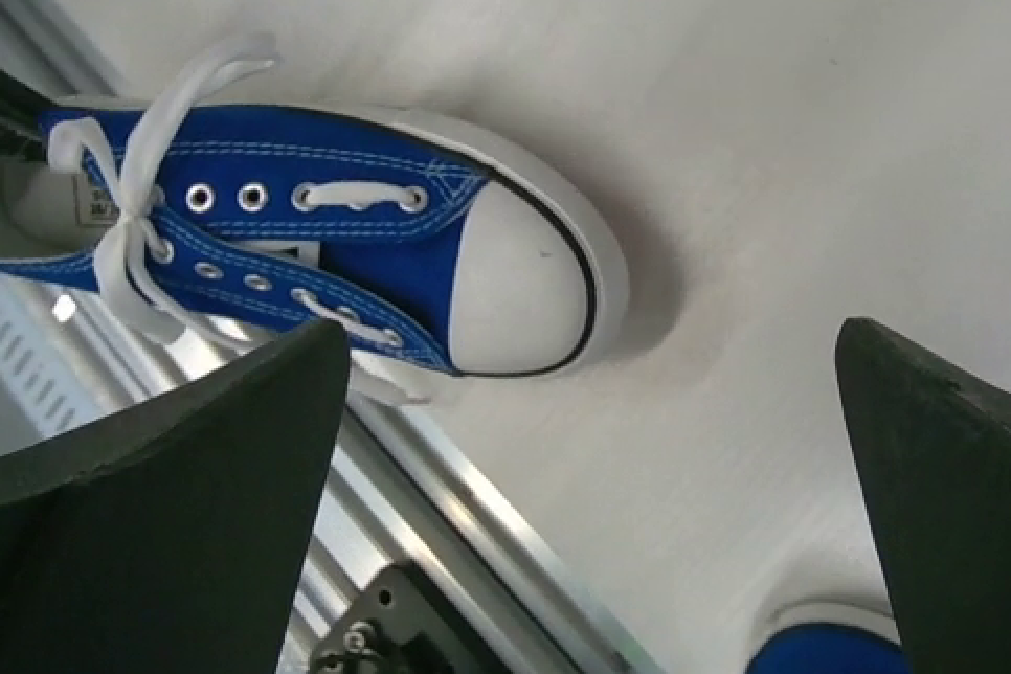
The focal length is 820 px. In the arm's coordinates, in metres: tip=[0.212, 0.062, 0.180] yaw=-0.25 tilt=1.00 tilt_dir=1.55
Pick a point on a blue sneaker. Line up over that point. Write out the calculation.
Blue sneaker: at (832, 668)
Spot straight below the gripper: (743, 321)
Error right in the image ≈ 0.034 m
Error up in the image ≈ -0.105 m
Image right, in the arm's axes = (cos(yaw), sin(yaw)) = (cos(-0.25), sin(-0.25)) = (0.969, -0.247)
Image up, in the arm's axes = (-sin(yaw), cos(yaw)) = (0.247, 0.969)
Move = error right * image right + error up * image up = 0.034 * (0.969, -0.247) + (-0.105) * (0.247, 0.969) = (0.007, -0.110) m
Target = tip + move = (0.212, 0.062) + (0.007, -0.110) = (0.219, -0.048) m
Length of the move = sqrt(0.007^2 + (-0.110)^2) = 0.110 m
Lined up to begin with (within 0.02 m)? 0.110 >= 0.02, so no
